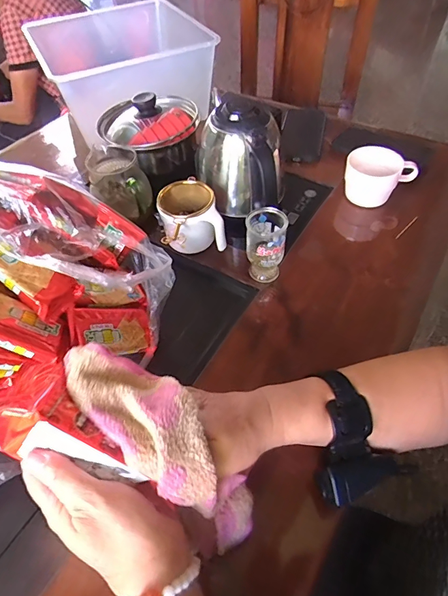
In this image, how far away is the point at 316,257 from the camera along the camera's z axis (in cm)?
54.0

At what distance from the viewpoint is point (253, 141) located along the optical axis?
49.4cm

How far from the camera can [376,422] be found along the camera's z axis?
338mm

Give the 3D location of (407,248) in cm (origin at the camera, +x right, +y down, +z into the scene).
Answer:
(26.0, -7.0, 54.9)

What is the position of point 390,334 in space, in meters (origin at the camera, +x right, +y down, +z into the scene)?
(0.202, 0.045, 0.472)

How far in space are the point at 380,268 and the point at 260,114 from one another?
0.27m

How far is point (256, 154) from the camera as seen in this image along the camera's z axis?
1.625 ft

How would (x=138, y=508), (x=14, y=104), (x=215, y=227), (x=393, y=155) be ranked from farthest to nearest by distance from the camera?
1. (x=14, y=104)
2. (x=393, y=155)
3. (x=215, y=227)
4. (x=138, y=508)

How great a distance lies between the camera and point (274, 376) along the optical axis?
43.9 centimetres

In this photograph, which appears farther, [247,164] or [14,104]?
[14,104]

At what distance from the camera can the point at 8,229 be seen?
1.242ft

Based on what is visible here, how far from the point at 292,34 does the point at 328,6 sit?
0.500 ft

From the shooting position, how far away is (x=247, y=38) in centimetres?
147.8

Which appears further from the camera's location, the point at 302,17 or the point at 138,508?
the point at 302,17

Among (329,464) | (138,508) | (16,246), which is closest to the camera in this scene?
(138,508)

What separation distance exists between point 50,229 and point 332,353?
33.9 cm

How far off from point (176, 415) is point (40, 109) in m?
1.41

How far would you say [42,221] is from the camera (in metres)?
0.40

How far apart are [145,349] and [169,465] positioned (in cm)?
21.5

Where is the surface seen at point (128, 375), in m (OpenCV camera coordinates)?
(-0.076, 0.061, 0.308)

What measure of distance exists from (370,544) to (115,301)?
1.368ft

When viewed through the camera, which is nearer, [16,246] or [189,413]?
[189,413]

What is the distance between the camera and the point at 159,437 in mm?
262
